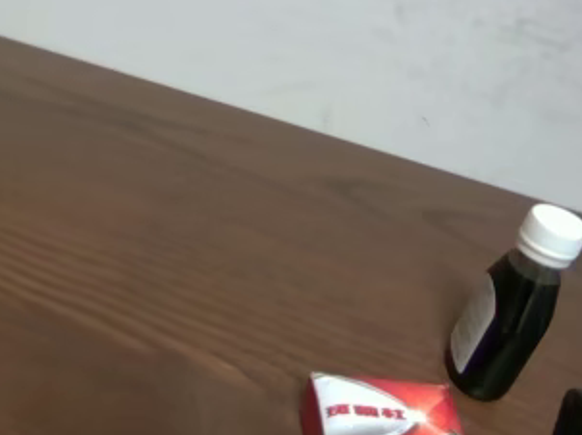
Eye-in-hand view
1. Need the dark bottle's length. Use millimeters. A rough figure will do. Reply in plain English.
Estimated 115 millimeters.
